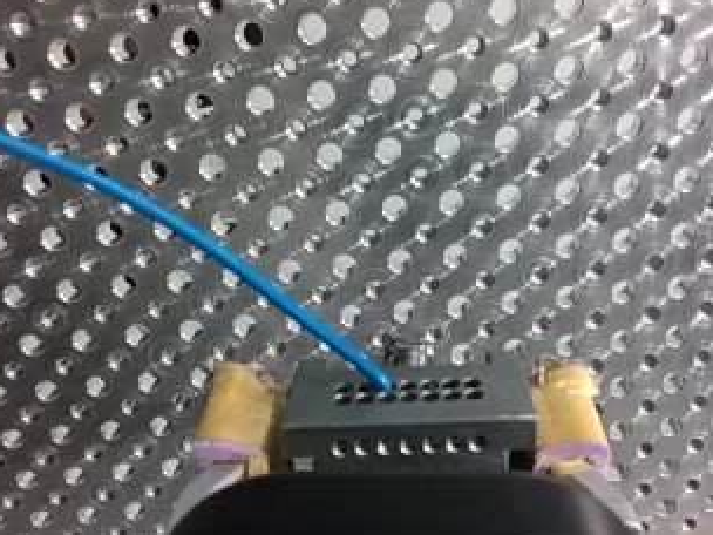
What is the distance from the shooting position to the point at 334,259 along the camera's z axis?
25.5 cm

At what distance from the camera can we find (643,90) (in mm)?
231

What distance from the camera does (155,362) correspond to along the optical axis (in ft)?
0.891

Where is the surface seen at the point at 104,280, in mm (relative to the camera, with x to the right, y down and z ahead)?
(-90, 5, 260)

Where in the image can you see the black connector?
(404, 418)

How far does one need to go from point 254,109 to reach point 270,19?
0.092ft

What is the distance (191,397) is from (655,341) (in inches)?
7.08

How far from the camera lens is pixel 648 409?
0.904 feet

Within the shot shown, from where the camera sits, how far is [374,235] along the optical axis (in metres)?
0.251

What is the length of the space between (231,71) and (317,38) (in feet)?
0.100

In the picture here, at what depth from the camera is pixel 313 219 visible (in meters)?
0.249

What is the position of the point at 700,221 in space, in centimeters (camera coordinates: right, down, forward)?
(12.2, -1.6, 24.6)

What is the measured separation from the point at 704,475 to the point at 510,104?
0.176 metres

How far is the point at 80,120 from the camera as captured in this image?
239 mm

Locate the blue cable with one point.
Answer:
[153, 217]

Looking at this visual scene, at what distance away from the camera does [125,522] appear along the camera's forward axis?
0.983 feet
